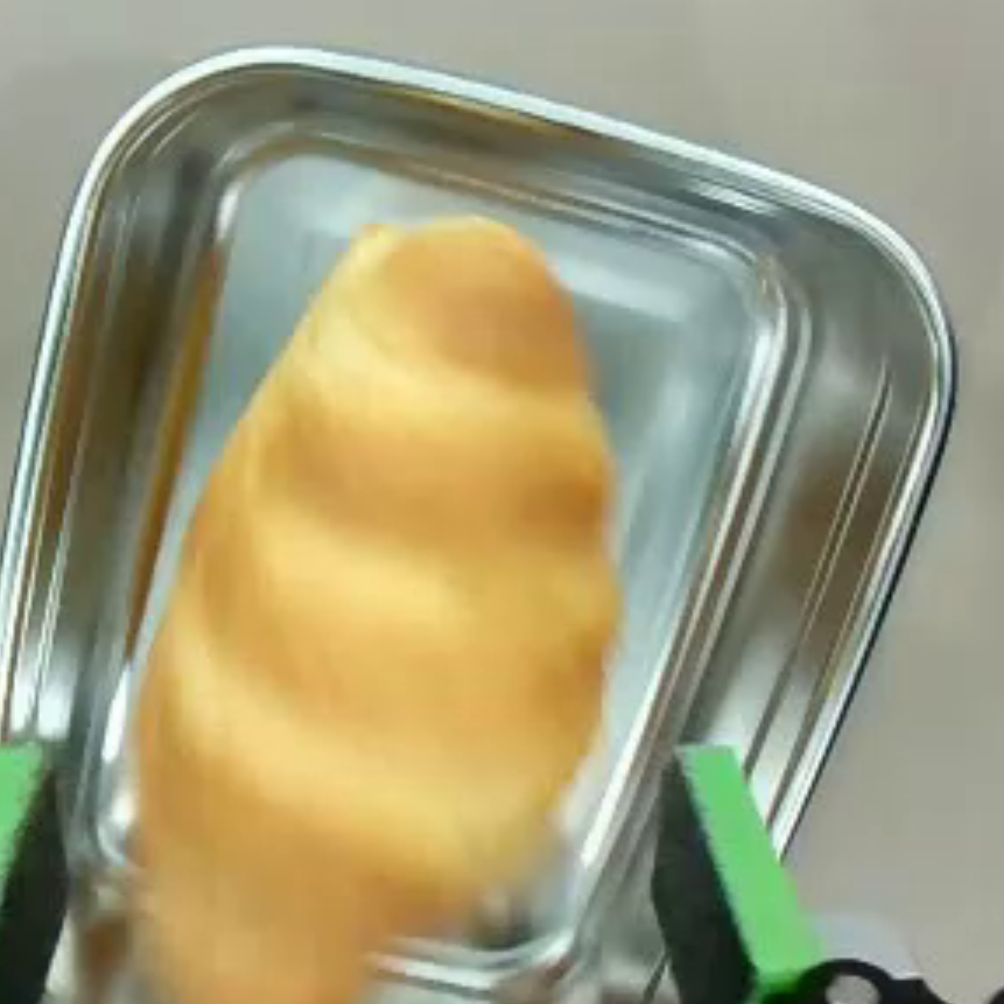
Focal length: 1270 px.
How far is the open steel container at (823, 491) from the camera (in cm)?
19.1
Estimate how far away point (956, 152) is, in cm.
21.1
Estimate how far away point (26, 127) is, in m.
0.221
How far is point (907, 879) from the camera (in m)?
0.250
